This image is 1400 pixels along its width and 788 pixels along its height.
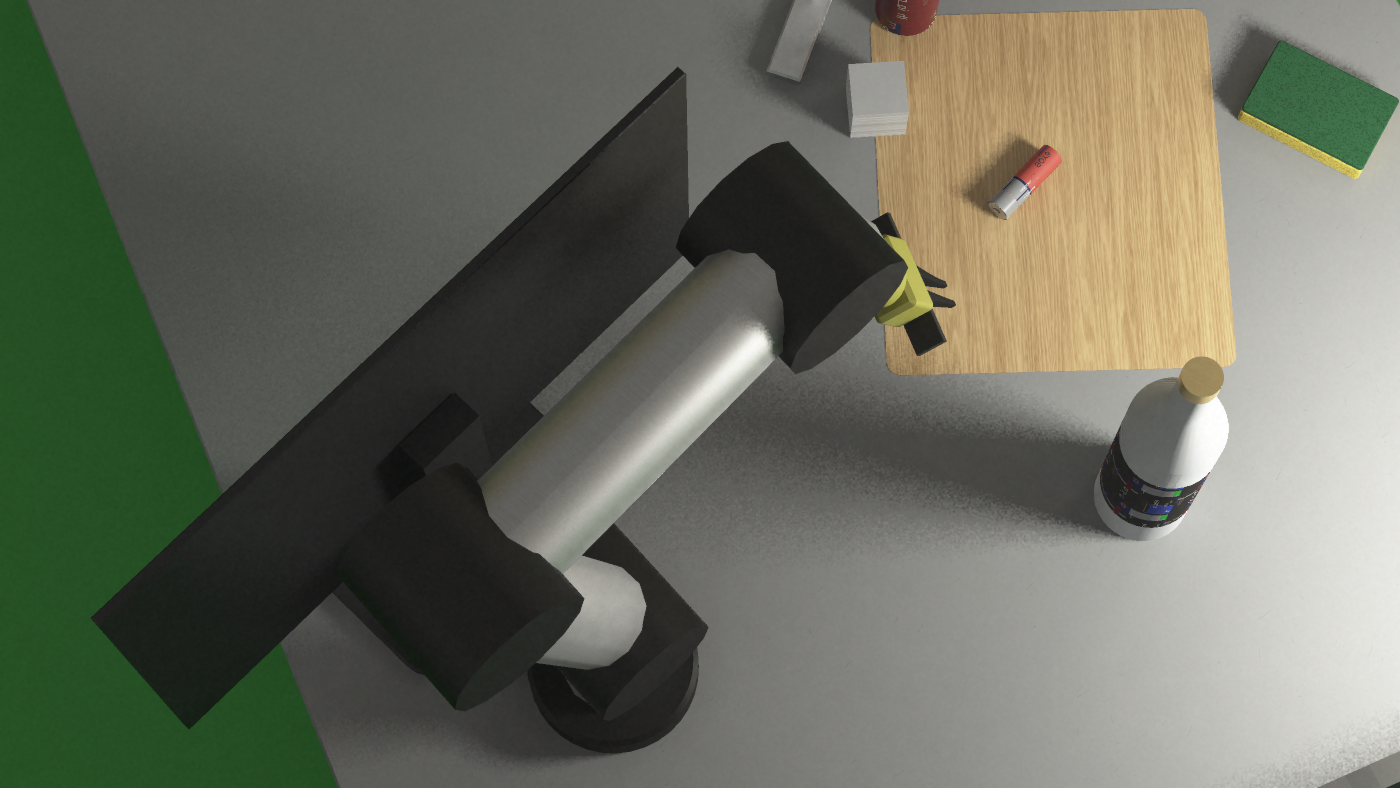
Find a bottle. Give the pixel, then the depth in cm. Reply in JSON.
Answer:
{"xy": [1163, 452], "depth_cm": 208.0}

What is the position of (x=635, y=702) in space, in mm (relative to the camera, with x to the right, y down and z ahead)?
(-47, 227, 2089)

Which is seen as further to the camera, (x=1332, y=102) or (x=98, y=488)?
(x=98, y=488)

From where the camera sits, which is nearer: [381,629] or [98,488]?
[381,629]

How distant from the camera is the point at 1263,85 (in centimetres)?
236.6

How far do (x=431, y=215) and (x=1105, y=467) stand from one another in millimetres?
595

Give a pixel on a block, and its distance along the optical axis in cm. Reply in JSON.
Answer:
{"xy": [877, 99], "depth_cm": 234.0}

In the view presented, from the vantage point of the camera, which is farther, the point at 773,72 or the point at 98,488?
the point at 98,488

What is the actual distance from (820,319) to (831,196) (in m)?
0.088

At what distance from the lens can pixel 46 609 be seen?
9.528 feet

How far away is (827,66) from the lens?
7.876ft

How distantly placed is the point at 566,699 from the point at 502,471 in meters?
0.515

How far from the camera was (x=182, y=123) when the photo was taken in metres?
2.386

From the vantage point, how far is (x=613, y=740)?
2187 mm

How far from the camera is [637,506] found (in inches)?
89.80

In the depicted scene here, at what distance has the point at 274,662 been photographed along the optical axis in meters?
2.886

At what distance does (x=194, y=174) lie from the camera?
7.782ft

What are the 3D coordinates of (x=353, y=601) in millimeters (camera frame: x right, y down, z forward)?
(-274, 164, 2247)

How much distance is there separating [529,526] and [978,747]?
643mm
